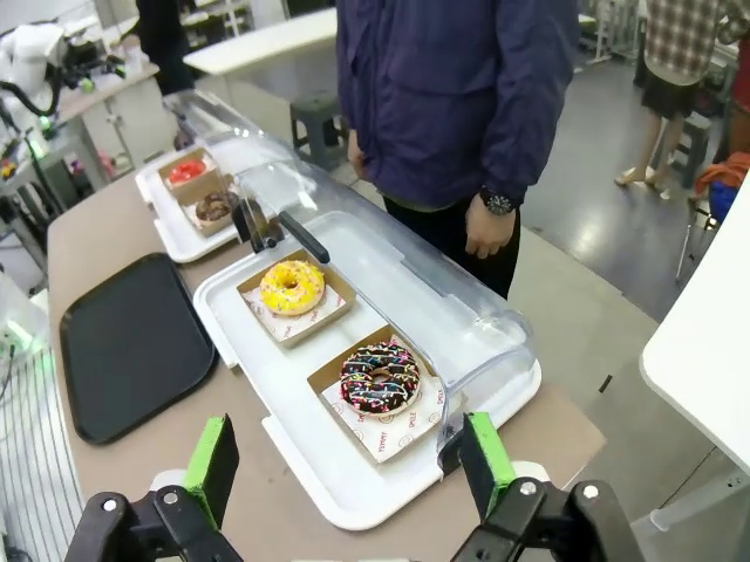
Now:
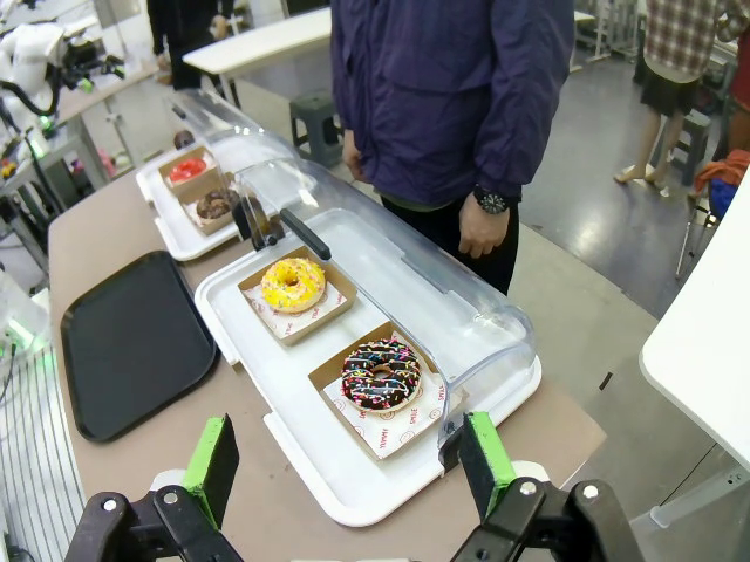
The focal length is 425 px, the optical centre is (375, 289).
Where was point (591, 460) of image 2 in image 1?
[591, 464]
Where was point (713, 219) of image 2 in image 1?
[713, 222]
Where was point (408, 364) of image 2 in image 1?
[407, 368]
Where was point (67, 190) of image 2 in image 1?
[67, 191]
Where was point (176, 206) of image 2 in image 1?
[175, 208]
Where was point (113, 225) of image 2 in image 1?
[112, 226]
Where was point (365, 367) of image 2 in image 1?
[363, 370]
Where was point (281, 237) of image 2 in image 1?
[280, 239]
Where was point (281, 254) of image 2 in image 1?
[280, 257]
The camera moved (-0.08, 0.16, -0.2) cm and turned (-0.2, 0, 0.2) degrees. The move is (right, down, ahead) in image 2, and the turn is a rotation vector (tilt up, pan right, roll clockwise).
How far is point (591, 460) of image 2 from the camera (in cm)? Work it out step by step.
Same point in image 1: (591, 464)
Lens distortion: too large to triangulate
Depth by eye ~ 116.9 cm
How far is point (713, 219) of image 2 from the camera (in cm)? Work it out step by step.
Same point in image 1: (713, 222)
Lens distortion: too large to triangulate
Depth by eye ~ 161.1 cm
